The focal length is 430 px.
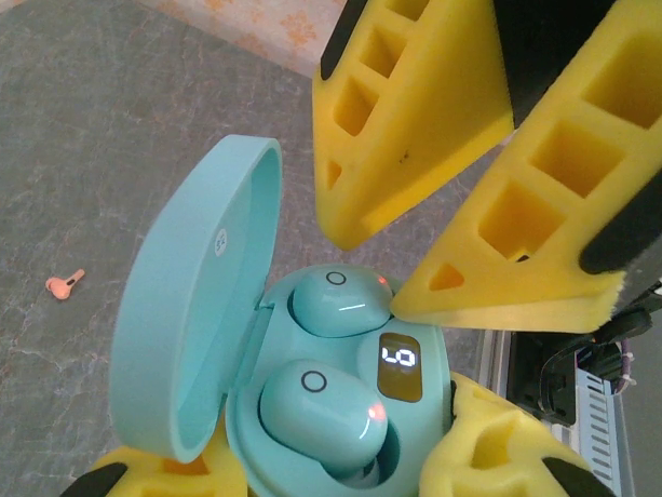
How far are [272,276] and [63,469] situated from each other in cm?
22.7

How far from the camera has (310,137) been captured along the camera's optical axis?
563mm

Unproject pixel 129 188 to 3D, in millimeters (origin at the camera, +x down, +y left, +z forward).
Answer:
(-63, 213, 446)

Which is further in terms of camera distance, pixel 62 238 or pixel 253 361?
pixel 62 238

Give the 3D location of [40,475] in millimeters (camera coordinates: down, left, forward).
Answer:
(159, 204, 293)

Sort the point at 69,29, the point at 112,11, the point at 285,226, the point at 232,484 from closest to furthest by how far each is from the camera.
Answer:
1. the point at 232,484
2. the point at 285,226
3. the point at 69,29
4. the point at 112,11

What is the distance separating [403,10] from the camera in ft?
0.287

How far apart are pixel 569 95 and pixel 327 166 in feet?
0.159

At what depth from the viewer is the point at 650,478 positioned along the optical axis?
0.414 m

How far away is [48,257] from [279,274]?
212 mm

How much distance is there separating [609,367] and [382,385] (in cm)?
50.8

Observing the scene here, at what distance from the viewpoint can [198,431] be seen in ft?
0.208

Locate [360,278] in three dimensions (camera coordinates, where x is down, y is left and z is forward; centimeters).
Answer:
(0.6, -0.6, 9.3)

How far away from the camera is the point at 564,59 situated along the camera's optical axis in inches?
4.46

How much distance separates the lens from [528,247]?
0.244 feet

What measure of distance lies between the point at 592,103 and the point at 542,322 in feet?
0.124

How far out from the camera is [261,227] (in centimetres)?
9.6

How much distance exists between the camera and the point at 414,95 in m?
0.084

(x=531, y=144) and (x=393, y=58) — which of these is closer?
(x=531, y=144)

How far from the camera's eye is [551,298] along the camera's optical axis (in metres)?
0.063

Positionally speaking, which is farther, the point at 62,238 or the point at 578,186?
the point at 62,238

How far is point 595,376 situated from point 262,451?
51.3 cm

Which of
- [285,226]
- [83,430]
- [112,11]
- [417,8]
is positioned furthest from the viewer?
[112,11]
